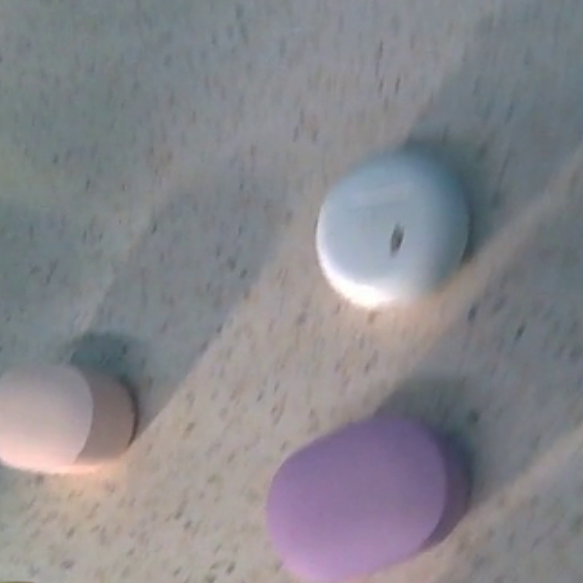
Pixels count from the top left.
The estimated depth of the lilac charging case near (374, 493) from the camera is 0.192 metres.
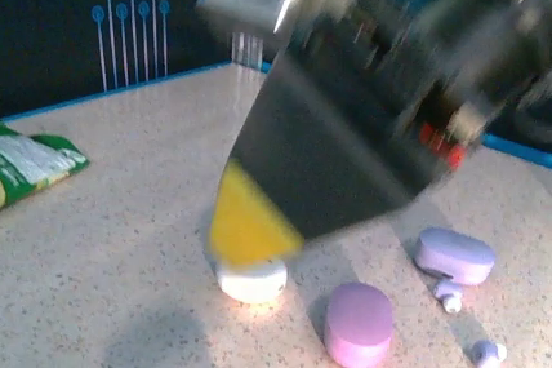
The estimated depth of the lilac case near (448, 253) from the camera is 0.375 metres.
